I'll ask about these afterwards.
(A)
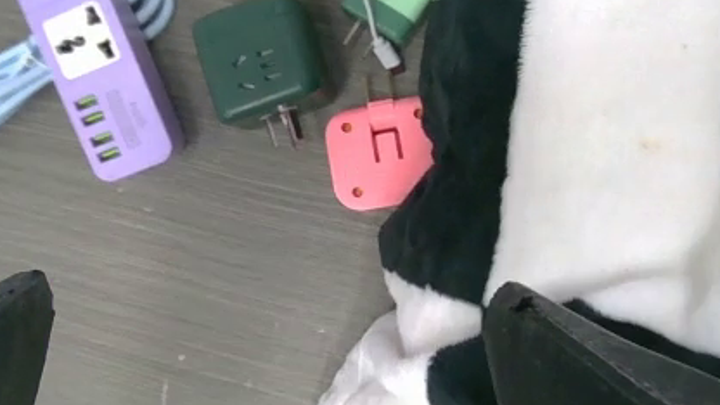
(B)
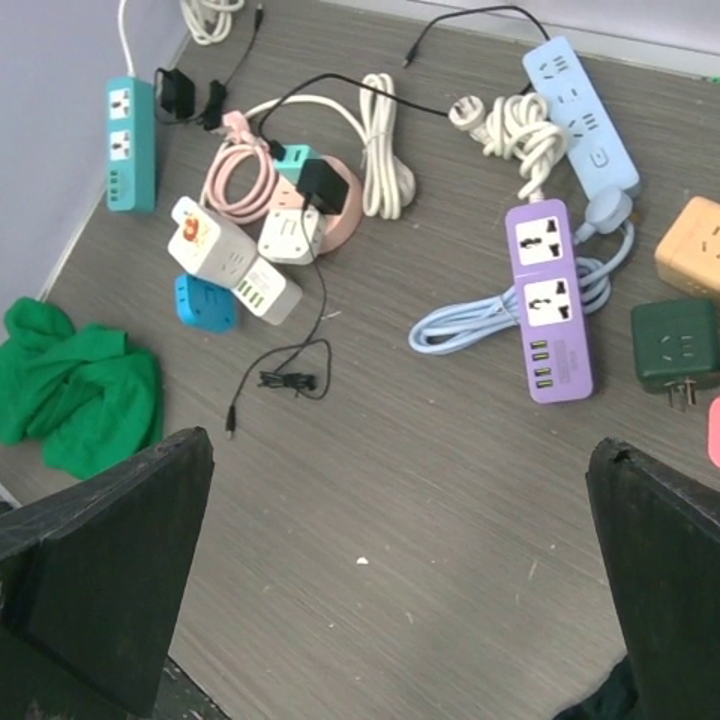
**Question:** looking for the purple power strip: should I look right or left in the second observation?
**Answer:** Right.

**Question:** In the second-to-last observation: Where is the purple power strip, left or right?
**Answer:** Left.

